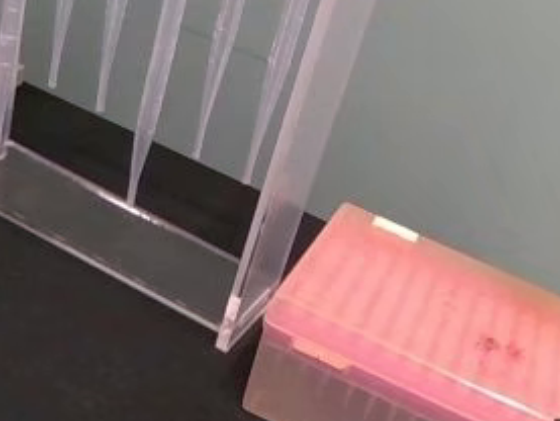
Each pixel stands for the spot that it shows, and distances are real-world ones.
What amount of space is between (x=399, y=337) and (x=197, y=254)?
113mm

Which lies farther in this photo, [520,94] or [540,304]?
[520,94]

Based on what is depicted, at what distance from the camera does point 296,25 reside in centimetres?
29.2

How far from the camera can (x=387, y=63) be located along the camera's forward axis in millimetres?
699

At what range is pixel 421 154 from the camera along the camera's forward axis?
72.7 cm

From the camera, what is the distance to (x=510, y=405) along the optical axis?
26.8 centimetres

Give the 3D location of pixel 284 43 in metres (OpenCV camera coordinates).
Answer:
(0.002, -0.063, 0.299)

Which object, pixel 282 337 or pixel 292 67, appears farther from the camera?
pixel 292 67

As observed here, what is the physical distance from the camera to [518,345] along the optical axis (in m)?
0.294

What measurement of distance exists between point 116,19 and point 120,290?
0.363 feet

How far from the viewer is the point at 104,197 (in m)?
0.372

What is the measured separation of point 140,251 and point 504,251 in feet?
1.559

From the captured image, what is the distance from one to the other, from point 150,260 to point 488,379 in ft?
0.503

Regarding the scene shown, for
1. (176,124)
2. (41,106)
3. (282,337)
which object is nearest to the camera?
(282,337)

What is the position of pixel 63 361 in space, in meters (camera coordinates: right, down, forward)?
(-0.079, 0.055, 0.299)

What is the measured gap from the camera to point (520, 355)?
0.953ft

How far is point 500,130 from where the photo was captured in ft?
2.260

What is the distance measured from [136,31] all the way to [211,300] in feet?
1.642

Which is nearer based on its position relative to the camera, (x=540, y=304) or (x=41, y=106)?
(x=540, y=304)

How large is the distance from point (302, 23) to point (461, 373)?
0.138 m

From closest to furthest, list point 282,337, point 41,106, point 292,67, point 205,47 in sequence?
point 282,337 < point 292,67 < point 41,106 < point 205,47

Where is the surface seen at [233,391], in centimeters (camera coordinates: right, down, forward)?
(-1.7, 6.9, 30.8)

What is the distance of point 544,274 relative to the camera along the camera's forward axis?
2.420 feet
